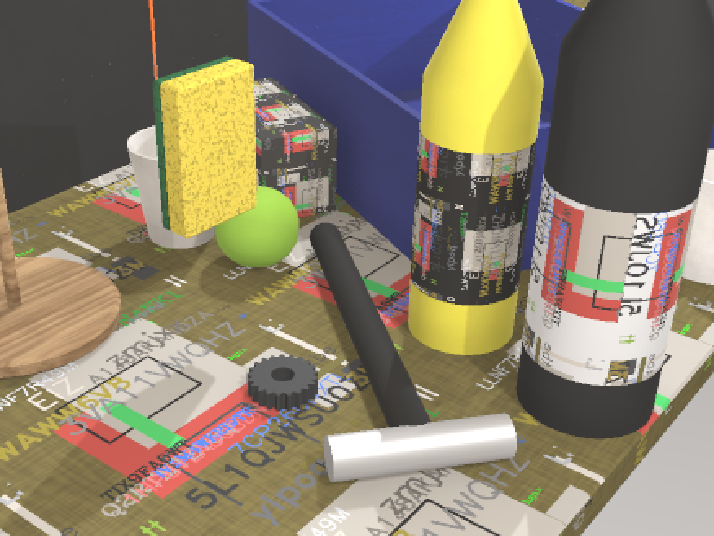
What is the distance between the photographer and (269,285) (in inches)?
31.52

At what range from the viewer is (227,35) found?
1.545m

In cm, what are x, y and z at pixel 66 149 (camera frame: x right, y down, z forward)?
(-38.0, -15.5, 136.4)

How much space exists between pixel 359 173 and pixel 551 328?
1.027 ft

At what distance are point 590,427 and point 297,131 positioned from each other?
14.29 inches

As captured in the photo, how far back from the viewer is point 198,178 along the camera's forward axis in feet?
2.168

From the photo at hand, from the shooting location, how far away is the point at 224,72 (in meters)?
0.651

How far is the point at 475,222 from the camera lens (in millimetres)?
676

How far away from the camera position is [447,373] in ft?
2.315

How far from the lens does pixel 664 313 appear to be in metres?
0.618

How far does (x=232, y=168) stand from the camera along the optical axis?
683 mm

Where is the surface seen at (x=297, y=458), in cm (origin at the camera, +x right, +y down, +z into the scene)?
(-3.6, 11.4, 62.4)

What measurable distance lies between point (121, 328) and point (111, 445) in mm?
132

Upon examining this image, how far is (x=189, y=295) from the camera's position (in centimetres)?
78.5

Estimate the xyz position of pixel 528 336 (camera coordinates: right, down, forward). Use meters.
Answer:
(0.107, 0.043, 0.654)
